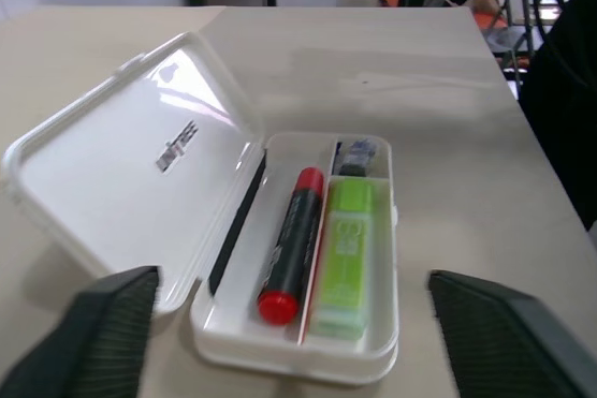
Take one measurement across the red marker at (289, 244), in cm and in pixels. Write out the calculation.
Physical size ≈ 1.7 cm
Edge pixels: (277, 241), (312, 252)
Size in pixels = √((312 − 277)² + (252 − 241)²) = 37 px
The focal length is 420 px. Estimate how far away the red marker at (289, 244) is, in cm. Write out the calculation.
Depth = focal length × physical size / size in pixels = 420 × 1.7 / 37 = 19.3 cm
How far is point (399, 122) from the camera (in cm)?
33.1
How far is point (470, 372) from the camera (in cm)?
8.3
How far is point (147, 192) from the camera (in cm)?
18.1
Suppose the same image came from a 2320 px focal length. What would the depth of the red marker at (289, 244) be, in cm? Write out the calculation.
Depth = focal length × physical size / size in pixels = 2320 × 1.7 / 37 = 106.6 cm
